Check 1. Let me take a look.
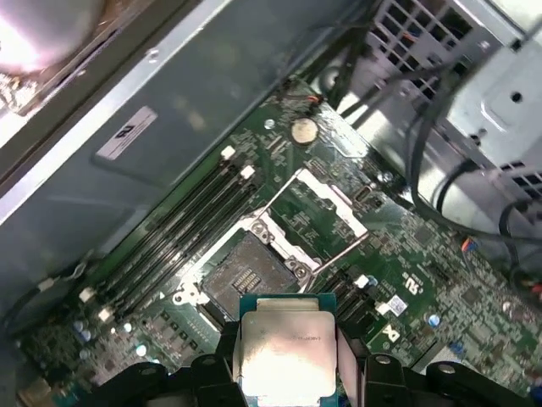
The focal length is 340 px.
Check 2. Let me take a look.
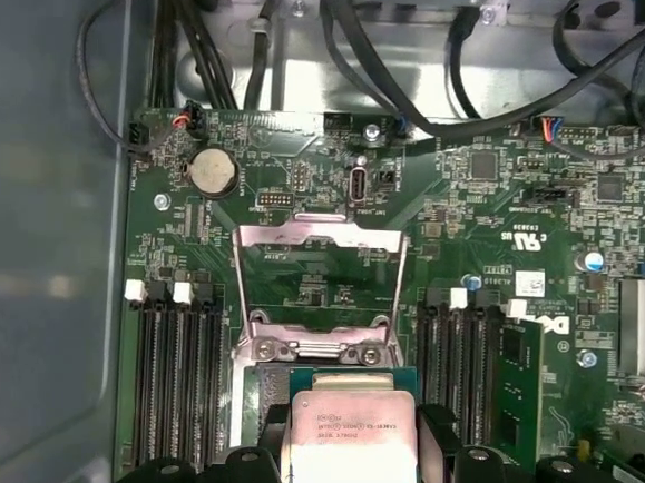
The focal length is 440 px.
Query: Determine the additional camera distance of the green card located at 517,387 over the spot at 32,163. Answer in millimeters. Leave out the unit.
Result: 30
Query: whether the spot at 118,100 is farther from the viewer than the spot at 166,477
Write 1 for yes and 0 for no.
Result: 1
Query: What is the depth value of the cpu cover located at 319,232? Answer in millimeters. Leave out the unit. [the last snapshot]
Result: 198
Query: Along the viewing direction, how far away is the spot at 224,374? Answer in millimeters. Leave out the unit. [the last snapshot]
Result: 196
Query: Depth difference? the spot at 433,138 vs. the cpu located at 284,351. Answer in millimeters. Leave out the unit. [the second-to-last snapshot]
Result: 125
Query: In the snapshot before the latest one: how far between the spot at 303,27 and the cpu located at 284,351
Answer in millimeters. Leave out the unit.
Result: 194
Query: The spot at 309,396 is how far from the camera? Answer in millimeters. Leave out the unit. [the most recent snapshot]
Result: 154
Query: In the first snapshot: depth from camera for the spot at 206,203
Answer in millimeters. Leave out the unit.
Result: 261
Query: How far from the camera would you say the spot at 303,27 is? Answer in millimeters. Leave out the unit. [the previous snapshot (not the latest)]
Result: 217
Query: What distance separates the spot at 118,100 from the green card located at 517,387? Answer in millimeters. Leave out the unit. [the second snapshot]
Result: 209
